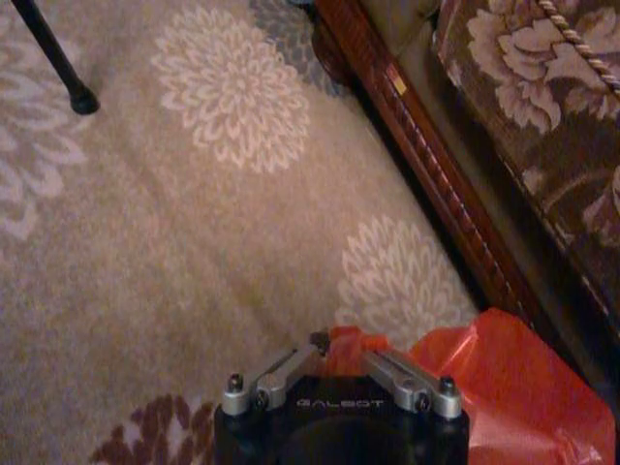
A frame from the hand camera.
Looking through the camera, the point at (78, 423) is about 348 mm away.
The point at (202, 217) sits 510 mm from the camera.
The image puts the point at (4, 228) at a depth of 369 mm.
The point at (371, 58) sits 717 mm from the camera.
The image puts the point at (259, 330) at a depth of 496 mm.
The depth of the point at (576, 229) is 510 mm.
